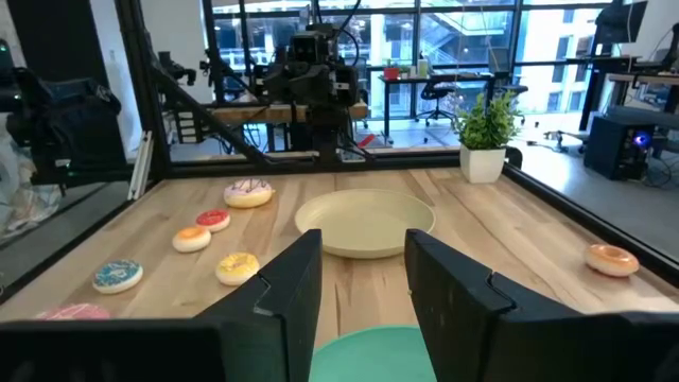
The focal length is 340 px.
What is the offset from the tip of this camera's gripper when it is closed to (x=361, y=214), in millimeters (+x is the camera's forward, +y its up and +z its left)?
(444, -18, -26)

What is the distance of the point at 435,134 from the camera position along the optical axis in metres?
4.283

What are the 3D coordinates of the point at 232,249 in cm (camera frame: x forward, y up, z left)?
(46.9, -7.9, 14.3)

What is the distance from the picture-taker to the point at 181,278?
1.348ft

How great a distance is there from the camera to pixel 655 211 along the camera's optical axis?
257.2 centimetres

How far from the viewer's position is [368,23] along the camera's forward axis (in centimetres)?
365.8

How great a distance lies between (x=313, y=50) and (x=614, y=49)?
4.289 m

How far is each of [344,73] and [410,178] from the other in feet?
0.904

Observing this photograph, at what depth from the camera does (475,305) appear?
0.068 metres

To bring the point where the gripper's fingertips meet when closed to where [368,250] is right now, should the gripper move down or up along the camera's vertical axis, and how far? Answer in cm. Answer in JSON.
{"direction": "down", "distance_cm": 5.3}

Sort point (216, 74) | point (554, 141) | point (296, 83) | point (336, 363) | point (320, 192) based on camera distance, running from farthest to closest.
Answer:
point (554, 141) > point (216, 74) > point (320, 192) > point (296, 83) > point (336, 363)

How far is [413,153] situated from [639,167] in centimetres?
344.0

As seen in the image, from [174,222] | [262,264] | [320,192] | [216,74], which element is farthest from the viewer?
[216,74]

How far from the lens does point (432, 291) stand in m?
0.090

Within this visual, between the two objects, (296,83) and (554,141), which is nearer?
(296,83)

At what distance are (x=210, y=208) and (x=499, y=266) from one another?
1.513 ft

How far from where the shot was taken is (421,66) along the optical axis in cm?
380.9

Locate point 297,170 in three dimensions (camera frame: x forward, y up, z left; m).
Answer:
(0.766, 0.047, 0.090)

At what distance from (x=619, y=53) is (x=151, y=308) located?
4610 millimetres

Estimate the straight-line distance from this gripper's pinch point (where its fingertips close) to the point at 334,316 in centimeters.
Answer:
25.7

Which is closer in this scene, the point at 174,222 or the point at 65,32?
the point at 174,222

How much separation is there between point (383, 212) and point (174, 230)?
0.325 metres

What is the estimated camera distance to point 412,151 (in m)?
0.826

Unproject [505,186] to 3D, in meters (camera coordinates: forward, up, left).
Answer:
(0.658, 0.010, -0.319)

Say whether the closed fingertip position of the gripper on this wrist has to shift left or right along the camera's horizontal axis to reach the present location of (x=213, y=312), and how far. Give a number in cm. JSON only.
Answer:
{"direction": "left", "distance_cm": 3.3}

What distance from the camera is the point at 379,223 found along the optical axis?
52.3cm
